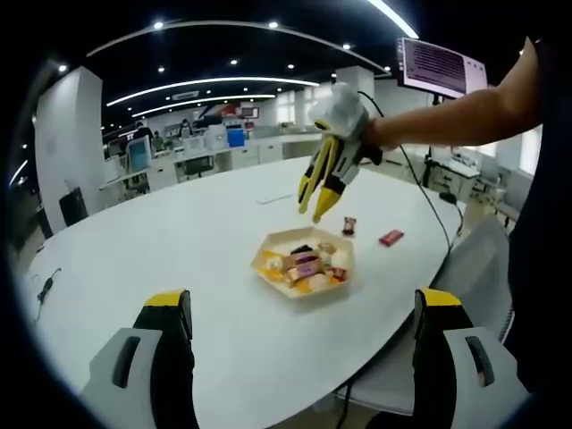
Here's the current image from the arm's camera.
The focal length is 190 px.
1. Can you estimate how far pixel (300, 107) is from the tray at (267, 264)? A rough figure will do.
634cm.
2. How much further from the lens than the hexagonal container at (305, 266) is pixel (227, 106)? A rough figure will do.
521cm.
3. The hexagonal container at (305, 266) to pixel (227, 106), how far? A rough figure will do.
694cm.
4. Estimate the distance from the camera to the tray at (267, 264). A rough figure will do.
37cm.
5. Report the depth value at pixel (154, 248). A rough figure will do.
43cm.
